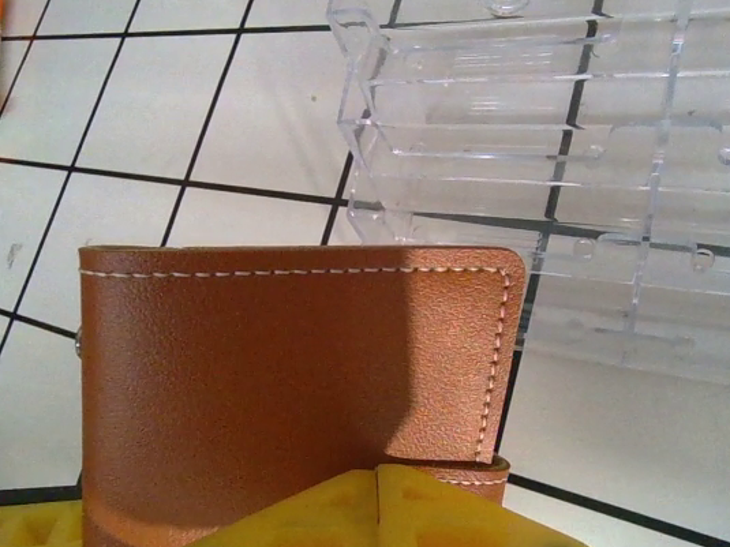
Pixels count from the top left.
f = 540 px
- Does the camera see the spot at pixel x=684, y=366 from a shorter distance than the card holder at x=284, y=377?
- no
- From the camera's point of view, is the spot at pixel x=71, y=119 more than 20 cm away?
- yes
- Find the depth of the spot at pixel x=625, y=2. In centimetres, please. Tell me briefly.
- Somewhere near 23.9 cm.
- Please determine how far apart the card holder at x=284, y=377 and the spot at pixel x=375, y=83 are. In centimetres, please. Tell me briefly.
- That's roughly 22.2 cm.
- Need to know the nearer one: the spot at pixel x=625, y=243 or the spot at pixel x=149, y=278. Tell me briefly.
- That's the spot at pixel x=149, y=278.
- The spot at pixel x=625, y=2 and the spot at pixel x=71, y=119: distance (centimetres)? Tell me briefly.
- Somewhere around 33.6 cm.
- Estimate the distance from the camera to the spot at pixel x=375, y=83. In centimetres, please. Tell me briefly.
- Roughly 27.6 cm.
